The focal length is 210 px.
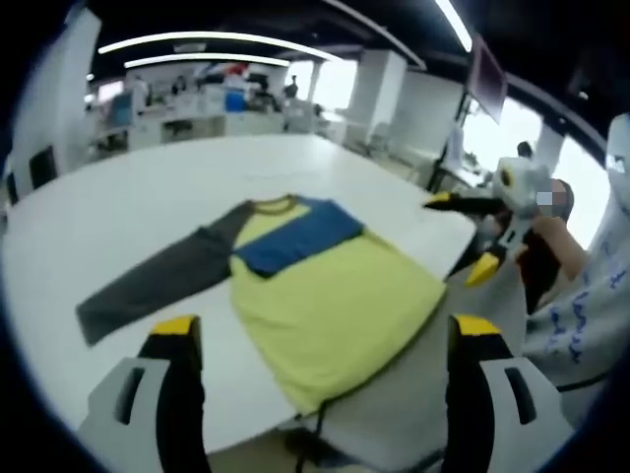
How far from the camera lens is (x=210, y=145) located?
0.844 m

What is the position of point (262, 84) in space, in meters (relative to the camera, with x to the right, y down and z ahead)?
(-1.520, -3.658, 4.153)

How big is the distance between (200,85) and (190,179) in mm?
5757

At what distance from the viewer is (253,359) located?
0.216 metres

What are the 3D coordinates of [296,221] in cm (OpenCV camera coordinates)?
(-6.0, -2.2, 47.3)

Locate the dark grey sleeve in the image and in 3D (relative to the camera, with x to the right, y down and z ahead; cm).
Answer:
[148,286], at (-28.1, 8.9, 24.0)

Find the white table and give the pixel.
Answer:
[128,207]

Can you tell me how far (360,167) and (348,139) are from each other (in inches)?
142.18

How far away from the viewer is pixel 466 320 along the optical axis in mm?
86

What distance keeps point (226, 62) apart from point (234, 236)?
21.523ft

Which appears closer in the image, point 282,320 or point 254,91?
point 282,320

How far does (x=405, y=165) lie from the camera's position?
469.6 cm

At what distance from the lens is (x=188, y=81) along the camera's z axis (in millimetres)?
3668

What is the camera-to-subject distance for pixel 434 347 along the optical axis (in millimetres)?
264

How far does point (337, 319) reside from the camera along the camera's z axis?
29.1 centimetres

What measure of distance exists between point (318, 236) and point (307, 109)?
92.12 inches

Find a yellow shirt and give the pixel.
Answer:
(335,304)

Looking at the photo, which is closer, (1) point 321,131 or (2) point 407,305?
(2) point 407,305

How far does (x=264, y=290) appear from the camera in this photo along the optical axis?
0.306 metres
